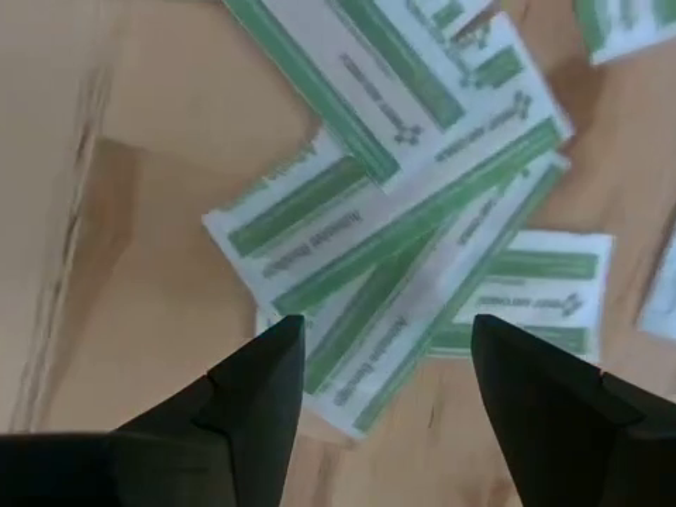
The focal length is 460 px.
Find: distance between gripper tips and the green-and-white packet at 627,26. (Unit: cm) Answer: 9.5 cm
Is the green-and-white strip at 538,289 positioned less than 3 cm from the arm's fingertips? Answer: no
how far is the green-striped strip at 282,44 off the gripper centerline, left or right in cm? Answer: 2.8 cm to the left
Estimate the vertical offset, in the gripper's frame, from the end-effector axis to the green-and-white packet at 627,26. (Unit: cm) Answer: 6.9 cm up
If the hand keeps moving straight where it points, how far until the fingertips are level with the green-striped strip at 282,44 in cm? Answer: 3.3 cm
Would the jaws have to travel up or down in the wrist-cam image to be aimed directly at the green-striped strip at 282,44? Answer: up
